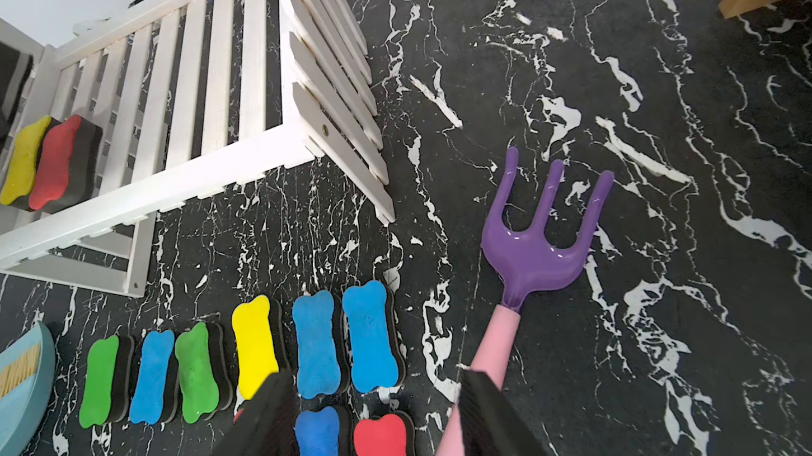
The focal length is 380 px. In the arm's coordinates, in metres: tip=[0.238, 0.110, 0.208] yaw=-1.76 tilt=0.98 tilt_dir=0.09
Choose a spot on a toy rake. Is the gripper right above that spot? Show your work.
Toy rake: pixel (532, 242)
Where the gripper would land: (485, 382)
Gap right in the image ≈ 0.044 m
Gap up in the image ≈ 0.086 m
Image right, in the arm's axes = (cos(yaw), sin(yaw)) = (cos(-1.76), sin(-1.76)) = (-0.188, -0.982)
Image up, in the arm's axes = (-sin(yaw), cos(yaw)) = (0.982, -0.188)
Move = gap right × image right + gap up × image up = 0.044 × (-0.188, -0.982) + 0.086 × (0.982, -0.188) = (0.076, -0.059) m
Target = tip + move = (0.238, 0.110) + (0.076, -0.059) = (0.314, 0.051) m
Distance to move = √(0.076² + (-0.059)²) = 0.096 m
Lined up (within 0.02 m)? 0.096 ≥ 0.02, so no
